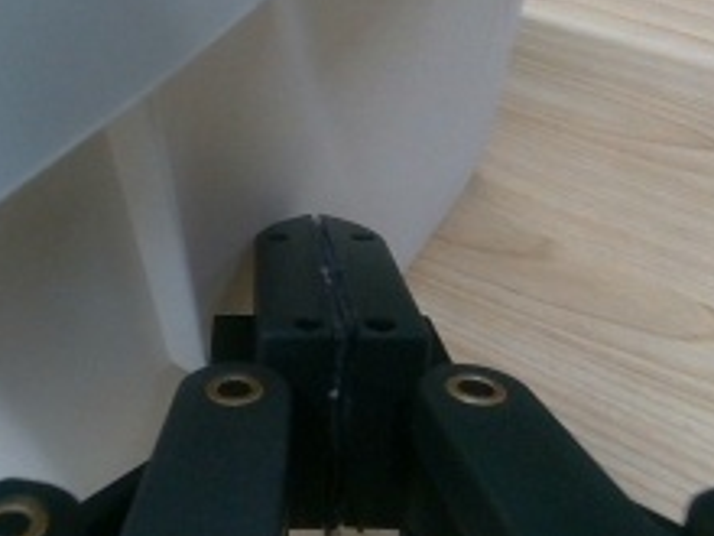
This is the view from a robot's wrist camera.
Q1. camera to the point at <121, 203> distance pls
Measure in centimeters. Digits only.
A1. 7.8

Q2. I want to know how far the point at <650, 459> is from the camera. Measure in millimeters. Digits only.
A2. 158

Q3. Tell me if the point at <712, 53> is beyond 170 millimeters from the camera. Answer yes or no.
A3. yes

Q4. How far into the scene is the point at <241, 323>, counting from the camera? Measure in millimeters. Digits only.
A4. 94

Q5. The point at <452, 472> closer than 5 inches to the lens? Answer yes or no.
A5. yes

